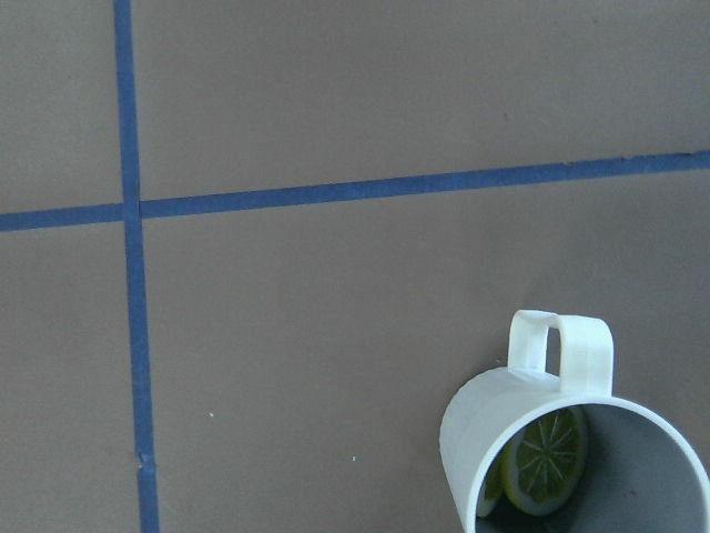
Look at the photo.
Question: Along the viewing direction, how far away is the spot at pixel <650, 137>? No need to be exact. Answer in a sentence.
Answer: That's 28 cm.

Question: Along the viewing direction, how far away is the spot at pixel <95, 176>? No need to be exact. Answer in a sentence.
Answer: That's 28 cm.

Question: Along the viewing direction, how far away is the spot at pixel <284, 223>? No need to be exact. Answer in a sentence.
Answer: That's 28 cm.

